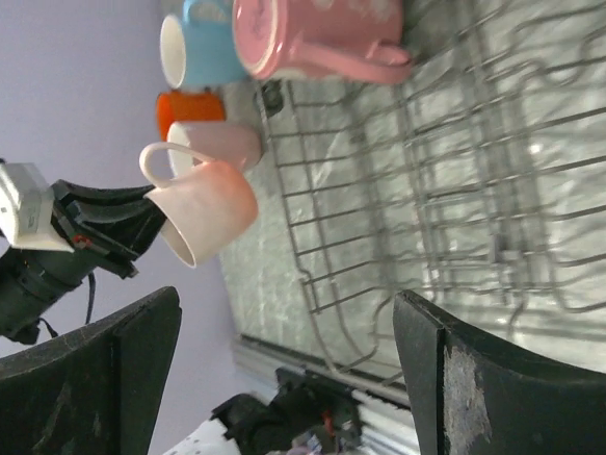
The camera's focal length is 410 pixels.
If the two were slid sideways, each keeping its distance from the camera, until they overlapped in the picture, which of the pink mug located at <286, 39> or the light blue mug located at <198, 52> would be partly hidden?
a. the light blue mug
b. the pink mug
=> a.
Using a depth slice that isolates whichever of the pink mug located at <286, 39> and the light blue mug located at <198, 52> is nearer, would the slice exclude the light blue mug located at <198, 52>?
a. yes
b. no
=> a.
